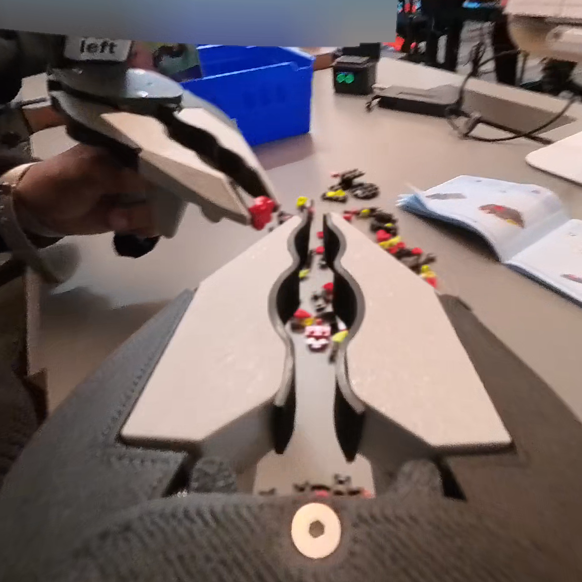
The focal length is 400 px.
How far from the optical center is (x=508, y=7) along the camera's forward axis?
1.248 feet

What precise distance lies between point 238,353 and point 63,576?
0.039 metres

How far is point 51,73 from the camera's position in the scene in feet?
0.809

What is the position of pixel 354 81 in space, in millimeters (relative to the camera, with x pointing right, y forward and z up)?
(118, 687, 382)

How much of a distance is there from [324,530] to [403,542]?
10mm

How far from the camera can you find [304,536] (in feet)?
0.178

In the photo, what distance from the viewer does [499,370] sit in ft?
0.246

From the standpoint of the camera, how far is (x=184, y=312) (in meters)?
0.092

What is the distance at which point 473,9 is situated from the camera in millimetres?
1787

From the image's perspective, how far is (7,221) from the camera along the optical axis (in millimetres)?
293

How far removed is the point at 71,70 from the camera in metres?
0.242

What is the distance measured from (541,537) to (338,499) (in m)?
0.027

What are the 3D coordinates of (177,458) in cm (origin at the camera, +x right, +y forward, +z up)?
(-1.7, 6.6, -2.5)

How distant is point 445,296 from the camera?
9.2 centimetres

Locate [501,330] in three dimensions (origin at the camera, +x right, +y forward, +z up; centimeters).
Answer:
(14.8, 27.6, -2.5)
